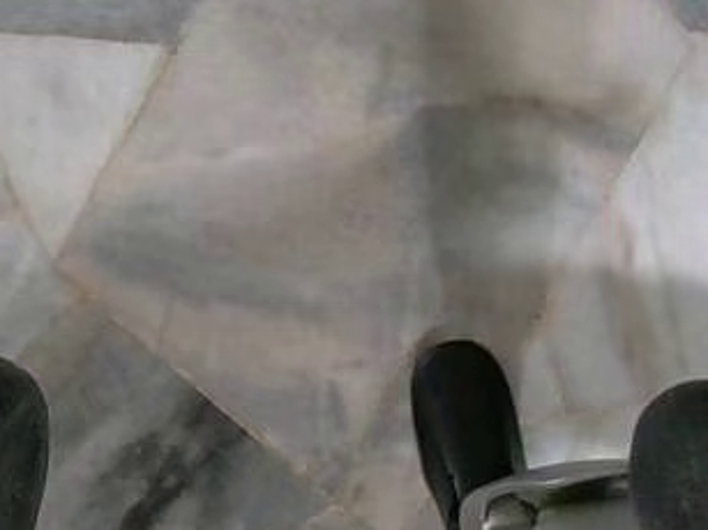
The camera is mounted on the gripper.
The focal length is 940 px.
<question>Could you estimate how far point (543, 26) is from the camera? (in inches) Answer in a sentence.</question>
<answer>Looking through the camera, point (543, 26) is about 25.8 in away.</answer>
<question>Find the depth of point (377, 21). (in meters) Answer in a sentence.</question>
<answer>The distance between the lens and point (377, 21) is 0.656 m.</answer>
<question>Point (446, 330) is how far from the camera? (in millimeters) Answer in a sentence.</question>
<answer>Point (446, 330) lies at roughly 653 mm from the camera.</answer>
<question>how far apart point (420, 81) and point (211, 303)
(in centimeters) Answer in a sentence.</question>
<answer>The segment joining point (420, 81) and point (211, 303) has a length of 21.2 cm.</answer>
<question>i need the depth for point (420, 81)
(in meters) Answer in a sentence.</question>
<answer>The estimated depth of point (420, 81) from the camera is 0.655 m.</answer>
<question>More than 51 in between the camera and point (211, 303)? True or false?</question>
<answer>false</answer>
